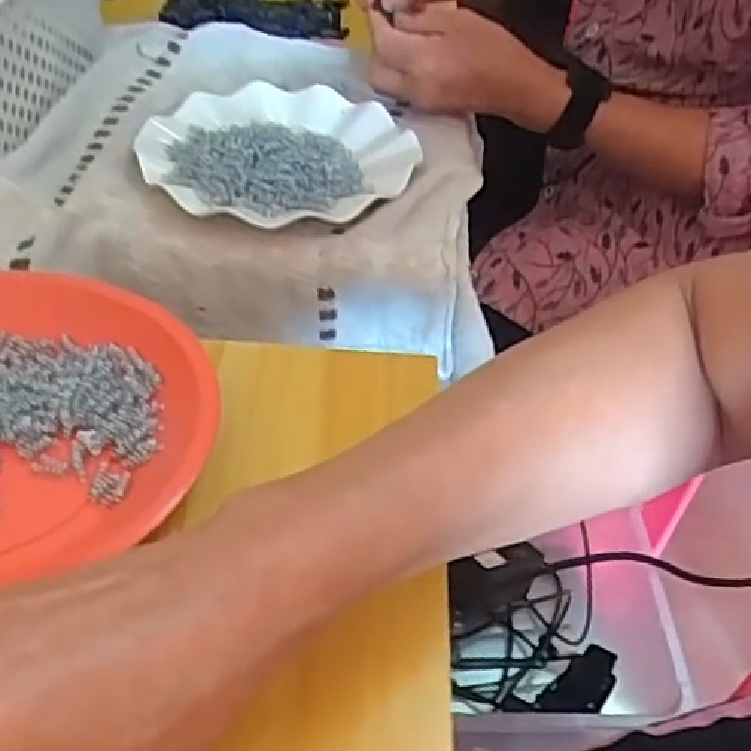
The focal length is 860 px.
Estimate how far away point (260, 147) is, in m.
0.587
